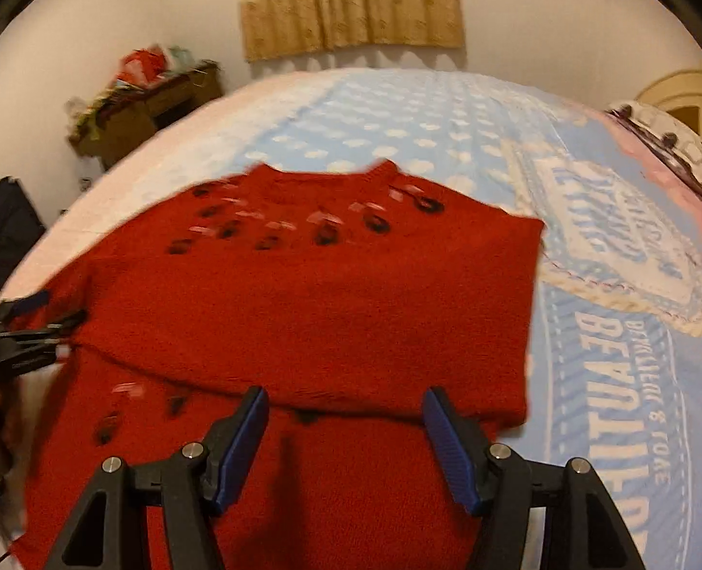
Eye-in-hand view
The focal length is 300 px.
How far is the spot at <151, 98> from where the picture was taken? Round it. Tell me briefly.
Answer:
The range from the camera to the spot at <151, 98> is 1.28 metres.
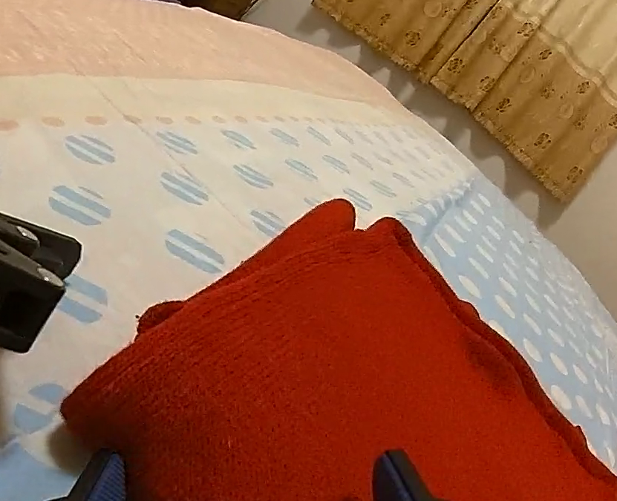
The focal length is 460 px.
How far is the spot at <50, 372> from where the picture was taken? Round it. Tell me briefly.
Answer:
The range from the camera to the spot at <50, 372> is 0.11 metres.
